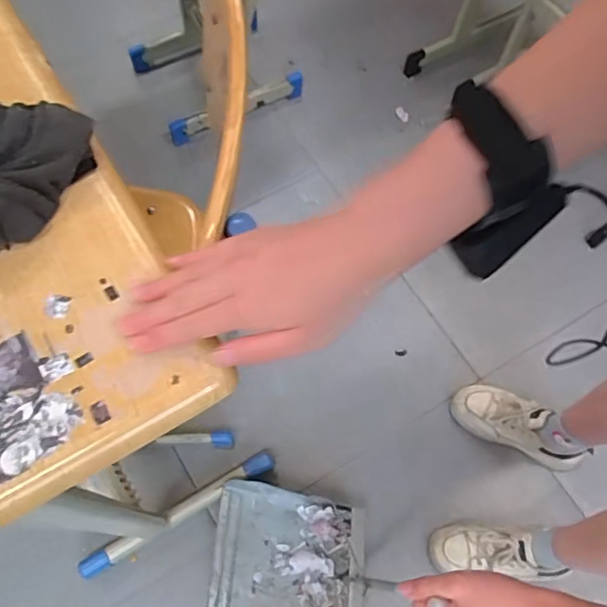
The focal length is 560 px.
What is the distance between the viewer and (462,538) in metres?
0.969

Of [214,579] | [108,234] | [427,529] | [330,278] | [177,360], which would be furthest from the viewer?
[427,529]

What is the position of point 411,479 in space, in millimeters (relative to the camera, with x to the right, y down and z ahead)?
(203, 337, 1049)

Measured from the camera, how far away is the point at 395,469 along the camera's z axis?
1056 millimetres

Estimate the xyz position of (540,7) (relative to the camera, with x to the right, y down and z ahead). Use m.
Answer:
(0.507, -0.628, 1.300)

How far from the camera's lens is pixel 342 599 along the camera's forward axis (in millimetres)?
959

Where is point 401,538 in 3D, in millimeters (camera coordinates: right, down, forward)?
(179, 432, 997)

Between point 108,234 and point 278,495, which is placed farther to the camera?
point 278,495

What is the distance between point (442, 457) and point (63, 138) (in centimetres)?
91.0

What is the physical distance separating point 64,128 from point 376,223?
22.6 centimetres

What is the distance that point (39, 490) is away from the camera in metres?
0.322

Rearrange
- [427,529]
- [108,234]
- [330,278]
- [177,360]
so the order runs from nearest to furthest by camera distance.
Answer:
[330,278], [177,360], [108,234], [427,529]

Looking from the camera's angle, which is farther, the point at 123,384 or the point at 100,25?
the point at 100,25

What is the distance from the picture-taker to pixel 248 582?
0.932 metres

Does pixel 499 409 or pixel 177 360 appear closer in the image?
pixel 177 360

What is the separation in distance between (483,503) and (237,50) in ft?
2.960

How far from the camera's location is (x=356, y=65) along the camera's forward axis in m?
1.463

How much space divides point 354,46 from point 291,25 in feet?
0.611

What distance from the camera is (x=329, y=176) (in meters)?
1.346

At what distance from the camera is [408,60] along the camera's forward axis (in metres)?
1.444

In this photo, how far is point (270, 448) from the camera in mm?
1051

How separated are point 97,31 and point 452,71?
0.861 metres

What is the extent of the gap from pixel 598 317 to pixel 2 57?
114.9 centimetres
